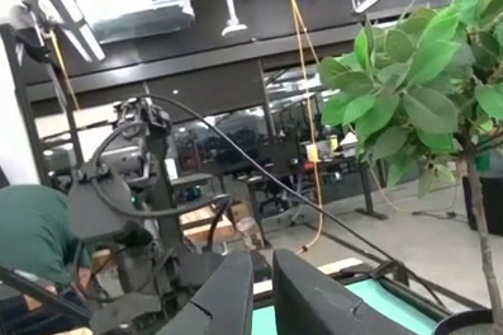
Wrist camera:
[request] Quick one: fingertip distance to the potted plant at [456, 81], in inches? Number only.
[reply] 11.1
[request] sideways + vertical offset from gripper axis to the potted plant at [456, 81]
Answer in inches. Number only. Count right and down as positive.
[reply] (6.4, -1.2)
